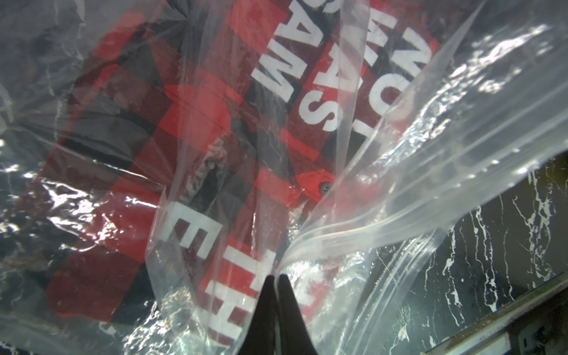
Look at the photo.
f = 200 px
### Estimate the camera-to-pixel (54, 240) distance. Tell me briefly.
From the lens, pixel (54, 240) is about 136 mm away.

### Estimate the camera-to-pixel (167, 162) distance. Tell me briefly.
From the lens, pixel (167, 162) is about 152 mm away.

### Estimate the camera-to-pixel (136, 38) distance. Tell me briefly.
From the lens, pixel (136, 38) is about 152 mm away.

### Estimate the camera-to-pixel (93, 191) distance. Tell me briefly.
From the lens, pixel (93, 191) is about 142 mm away.

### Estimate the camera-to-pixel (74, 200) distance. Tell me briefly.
From the lens, pixel (74, 200) is about 139 mm away.

